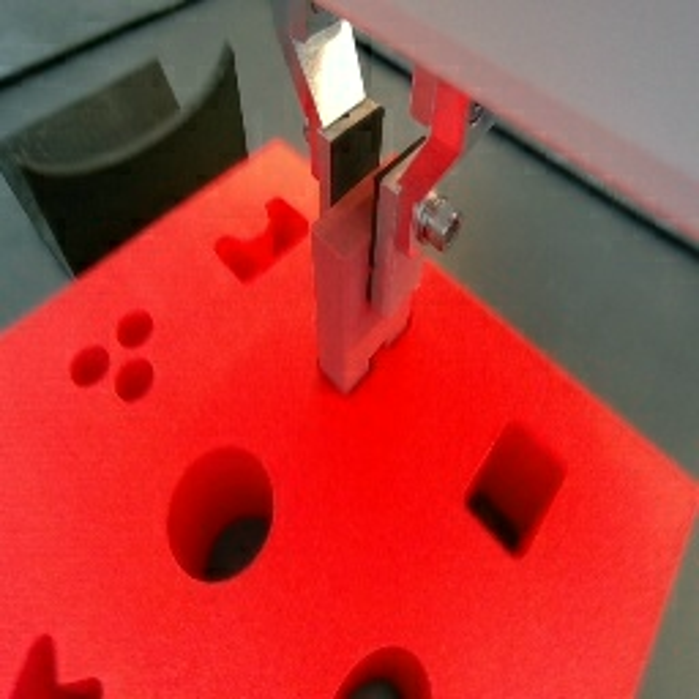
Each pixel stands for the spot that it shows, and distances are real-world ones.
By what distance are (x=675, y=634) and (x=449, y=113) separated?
7.12 inches

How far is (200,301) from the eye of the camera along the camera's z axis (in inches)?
7.27

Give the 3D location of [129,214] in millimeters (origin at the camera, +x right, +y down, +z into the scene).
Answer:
(-118, -58, 237)

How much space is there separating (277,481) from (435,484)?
2.15 inches

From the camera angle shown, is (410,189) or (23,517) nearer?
(410,189)

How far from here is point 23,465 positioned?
149 mm

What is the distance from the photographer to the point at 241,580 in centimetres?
13.2

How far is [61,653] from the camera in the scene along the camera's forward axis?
123 mm

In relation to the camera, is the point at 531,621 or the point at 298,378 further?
the point at 298,378

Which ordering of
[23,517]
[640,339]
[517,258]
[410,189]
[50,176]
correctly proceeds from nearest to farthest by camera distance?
[410,189]
[23,517]
[50,176]
[640,339]
[517,258]

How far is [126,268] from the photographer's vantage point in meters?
0.193

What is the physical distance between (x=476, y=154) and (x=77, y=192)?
25.7 centimetres

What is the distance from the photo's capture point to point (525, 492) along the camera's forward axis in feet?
0.558

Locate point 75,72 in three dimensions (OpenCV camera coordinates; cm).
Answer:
(-23.5, -18.6, 37.4)

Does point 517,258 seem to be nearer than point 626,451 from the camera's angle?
No

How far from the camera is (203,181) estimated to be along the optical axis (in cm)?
26.4

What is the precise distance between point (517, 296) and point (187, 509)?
0.199 meters

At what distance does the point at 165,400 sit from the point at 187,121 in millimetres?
138

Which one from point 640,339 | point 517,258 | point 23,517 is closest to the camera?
point 23,517

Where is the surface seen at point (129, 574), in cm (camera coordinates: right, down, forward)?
(-6.6, 5.2, 13.3)

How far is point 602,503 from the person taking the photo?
0.473 ft

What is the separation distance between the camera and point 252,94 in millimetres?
350

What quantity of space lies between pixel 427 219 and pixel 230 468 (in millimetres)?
98
